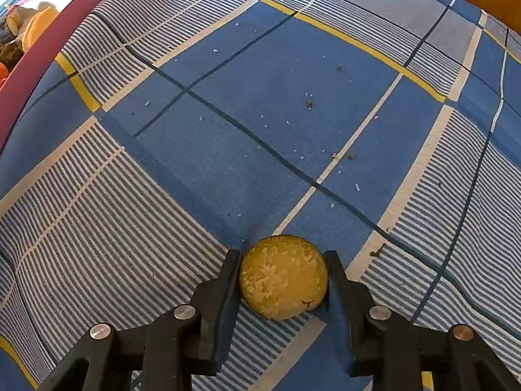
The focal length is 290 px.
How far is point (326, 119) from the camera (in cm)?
15.8
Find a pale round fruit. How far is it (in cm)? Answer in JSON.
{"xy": [283, 278], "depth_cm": 9.9}
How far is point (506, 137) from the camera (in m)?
0.160
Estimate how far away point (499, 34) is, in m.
0.217
